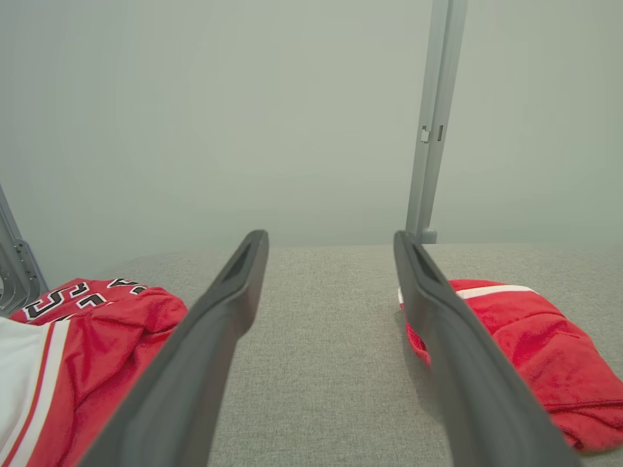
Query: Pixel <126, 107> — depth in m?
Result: around 0.658 m
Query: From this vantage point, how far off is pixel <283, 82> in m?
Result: around 0.639 m
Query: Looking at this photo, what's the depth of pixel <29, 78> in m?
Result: around 0.627 m
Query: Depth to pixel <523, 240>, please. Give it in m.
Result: around 0.825 m
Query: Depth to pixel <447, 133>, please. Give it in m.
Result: around 0.702 m
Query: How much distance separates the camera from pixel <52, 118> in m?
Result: around 0.665 m
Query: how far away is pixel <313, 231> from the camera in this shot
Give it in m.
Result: around 0.795 m
